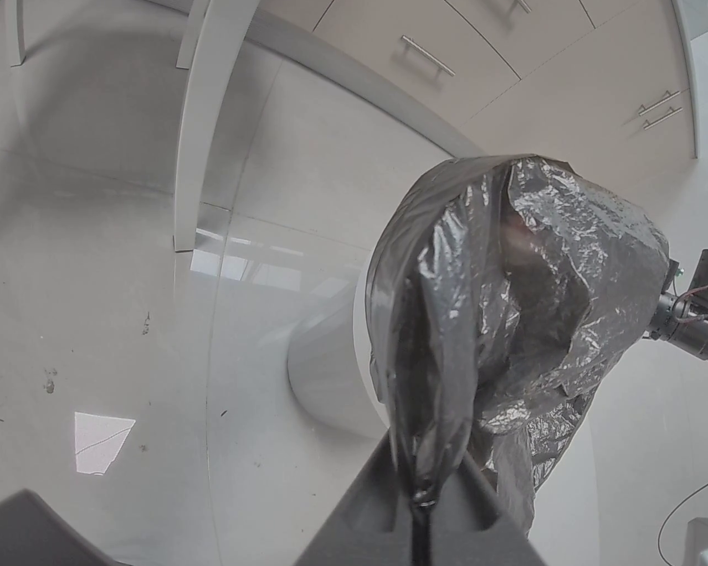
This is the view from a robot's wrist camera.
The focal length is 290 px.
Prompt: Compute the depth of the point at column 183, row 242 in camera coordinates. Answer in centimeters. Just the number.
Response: 34.4

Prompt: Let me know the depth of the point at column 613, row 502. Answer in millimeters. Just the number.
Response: 632

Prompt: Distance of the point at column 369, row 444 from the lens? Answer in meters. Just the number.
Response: 0.406

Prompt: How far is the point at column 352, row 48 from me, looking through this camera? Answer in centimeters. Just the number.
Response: 52.0

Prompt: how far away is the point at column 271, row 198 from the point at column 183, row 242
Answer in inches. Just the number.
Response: 6.6

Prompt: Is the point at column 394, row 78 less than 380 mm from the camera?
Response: No.

